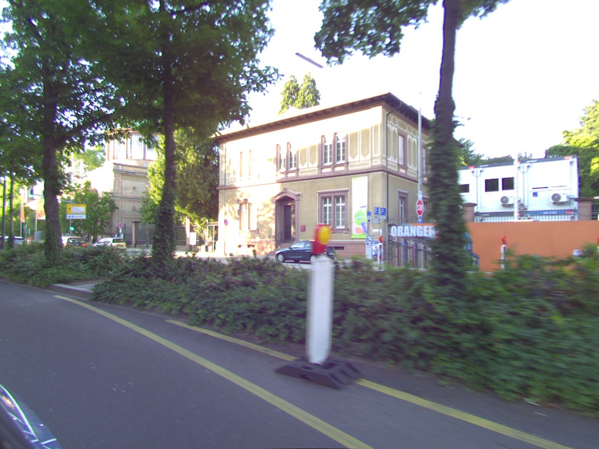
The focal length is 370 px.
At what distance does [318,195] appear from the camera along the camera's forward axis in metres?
27.1

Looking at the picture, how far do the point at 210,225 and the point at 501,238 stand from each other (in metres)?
28.2

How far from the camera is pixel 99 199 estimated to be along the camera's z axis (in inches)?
1915

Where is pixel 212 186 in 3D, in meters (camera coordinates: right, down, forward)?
(-8.17, -3.45, 35.49)

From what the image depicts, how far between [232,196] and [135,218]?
23.8m

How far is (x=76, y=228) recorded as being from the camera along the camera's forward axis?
47925 millimetres

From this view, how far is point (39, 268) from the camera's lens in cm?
1195

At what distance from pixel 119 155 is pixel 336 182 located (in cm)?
4153

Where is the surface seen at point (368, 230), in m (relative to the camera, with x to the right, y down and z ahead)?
(4.59, 0.36, 24.47)

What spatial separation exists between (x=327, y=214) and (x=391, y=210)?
4.55 meters

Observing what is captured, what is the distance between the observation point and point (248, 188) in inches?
1257

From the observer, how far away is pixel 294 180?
2848 centimetres

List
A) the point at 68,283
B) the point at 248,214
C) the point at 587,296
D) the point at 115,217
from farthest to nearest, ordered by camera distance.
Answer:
the point at 115,217
the point at 248,214
the point at 68,283
the point at 587,296

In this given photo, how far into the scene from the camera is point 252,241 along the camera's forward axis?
31.5 meters

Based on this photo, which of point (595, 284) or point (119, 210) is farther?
point (119, 210)

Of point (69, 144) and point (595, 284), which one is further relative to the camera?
point (69, 144)

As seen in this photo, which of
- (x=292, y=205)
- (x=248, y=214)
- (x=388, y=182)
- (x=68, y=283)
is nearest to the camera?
(x=68, y=283)

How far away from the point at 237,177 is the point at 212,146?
6.12 meters

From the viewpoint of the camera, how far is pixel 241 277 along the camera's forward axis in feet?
25.6

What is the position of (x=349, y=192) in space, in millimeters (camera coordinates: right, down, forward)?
(3440, -2146, 25536)

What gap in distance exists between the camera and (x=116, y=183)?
4915cm

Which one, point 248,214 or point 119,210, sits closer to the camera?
point 248,214

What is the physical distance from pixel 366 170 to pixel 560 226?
13900 millimetres
